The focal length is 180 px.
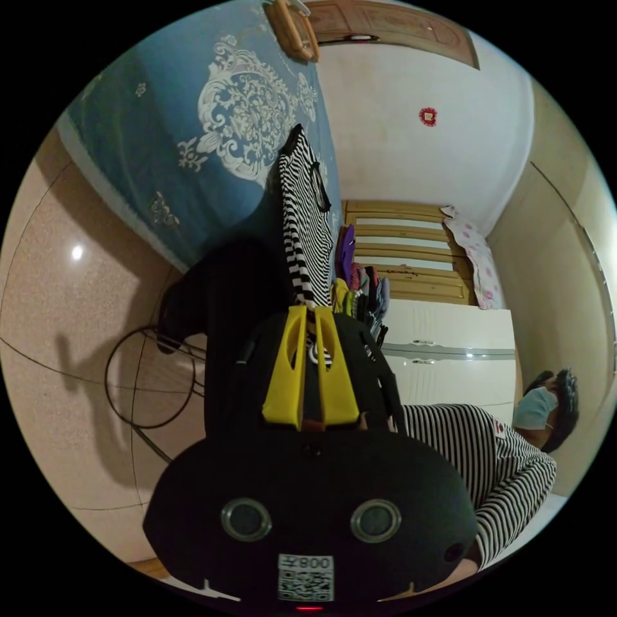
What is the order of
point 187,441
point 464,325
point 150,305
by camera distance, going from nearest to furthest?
1. point 150,305
2. point 187,441
3. point 464,325

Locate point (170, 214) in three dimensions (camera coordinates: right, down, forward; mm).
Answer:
(-275, -196, 261)

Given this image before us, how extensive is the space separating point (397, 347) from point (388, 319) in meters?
0.316

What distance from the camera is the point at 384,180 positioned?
7.414 feet

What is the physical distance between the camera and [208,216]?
10.88 inches

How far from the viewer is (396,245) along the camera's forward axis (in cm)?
224.6

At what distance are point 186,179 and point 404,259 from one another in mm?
2463

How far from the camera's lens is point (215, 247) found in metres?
0.356

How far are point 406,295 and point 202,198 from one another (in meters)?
2.154

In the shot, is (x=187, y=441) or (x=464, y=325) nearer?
(x=187, y=441)

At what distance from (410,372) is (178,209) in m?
1.991

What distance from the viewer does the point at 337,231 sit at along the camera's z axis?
1.177 m

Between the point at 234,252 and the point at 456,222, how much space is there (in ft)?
10.874

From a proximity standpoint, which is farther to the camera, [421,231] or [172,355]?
[421,231]

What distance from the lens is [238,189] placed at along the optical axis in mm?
248

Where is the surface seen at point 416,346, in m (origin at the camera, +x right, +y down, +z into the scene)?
(1.096, 0.332, 1.658)

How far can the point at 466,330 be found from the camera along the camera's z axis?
5.110ft

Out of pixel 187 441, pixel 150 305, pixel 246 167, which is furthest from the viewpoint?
pixel 187 441

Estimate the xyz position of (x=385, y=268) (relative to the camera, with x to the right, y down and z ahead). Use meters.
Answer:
(0.964, -0.583, 2.145)

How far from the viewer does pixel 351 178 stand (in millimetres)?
2373

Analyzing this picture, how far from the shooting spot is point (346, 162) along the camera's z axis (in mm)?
2121

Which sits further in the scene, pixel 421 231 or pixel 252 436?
pixel 421 231

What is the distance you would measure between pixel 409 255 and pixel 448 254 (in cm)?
61.5
